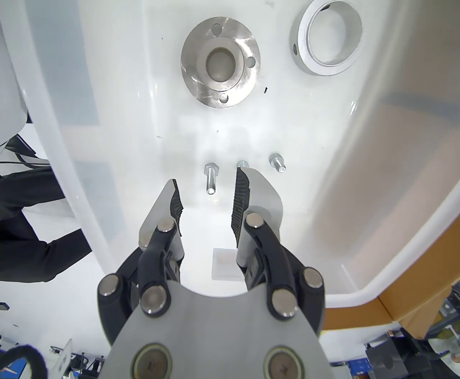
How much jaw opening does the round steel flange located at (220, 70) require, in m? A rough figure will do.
0.06 meters
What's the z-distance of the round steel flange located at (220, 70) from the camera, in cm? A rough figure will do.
11 centimeters
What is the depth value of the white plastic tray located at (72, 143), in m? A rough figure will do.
0.07 meters
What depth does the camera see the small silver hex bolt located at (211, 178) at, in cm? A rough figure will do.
16 centimeters
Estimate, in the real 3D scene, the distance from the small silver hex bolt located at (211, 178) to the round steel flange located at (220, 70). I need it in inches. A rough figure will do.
3 inches
